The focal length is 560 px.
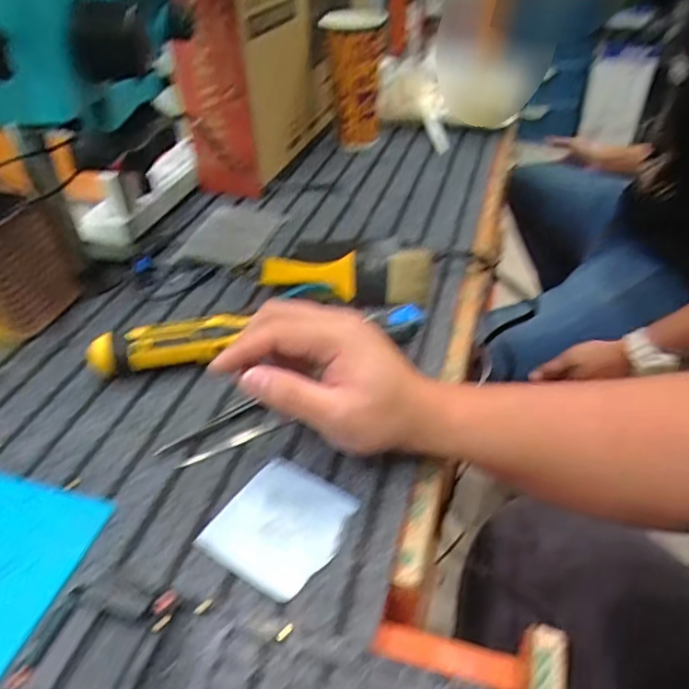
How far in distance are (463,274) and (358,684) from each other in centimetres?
39.9

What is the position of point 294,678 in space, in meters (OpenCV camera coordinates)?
(-0.026, 0.174, 0.291)

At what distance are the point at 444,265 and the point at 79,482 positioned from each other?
0.38 m

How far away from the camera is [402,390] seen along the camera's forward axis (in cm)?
36.1

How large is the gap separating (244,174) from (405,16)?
4.098 feet

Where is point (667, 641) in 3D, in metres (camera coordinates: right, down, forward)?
(0.253, 0.233, 0.438)

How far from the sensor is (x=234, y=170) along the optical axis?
2.266 feet

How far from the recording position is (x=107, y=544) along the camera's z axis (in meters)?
0.35

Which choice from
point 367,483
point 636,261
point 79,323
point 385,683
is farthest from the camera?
point 636,261

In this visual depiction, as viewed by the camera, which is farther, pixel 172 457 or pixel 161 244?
pixel 161 244

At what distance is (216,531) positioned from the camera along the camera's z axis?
361mm

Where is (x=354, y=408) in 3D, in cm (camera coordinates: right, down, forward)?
(0.6, 4.0, 34.7)

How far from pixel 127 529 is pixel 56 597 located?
53 mm

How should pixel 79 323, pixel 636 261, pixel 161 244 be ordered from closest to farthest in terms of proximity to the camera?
pixel 79 323
pixel 161 244
pixel 636 261

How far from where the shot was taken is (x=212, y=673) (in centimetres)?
29.3

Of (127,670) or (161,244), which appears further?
(161,244)

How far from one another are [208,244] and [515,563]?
17.92 inches

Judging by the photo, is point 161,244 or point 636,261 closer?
point 161,244

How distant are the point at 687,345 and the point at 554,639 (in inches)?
22.37

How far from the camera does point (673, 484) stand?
0.36 metres

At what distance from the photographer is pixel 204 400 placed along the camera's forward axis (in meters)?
0.44

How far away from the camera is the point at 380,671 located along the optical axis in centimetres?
29.3

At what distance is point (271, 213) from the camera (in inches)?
26.71
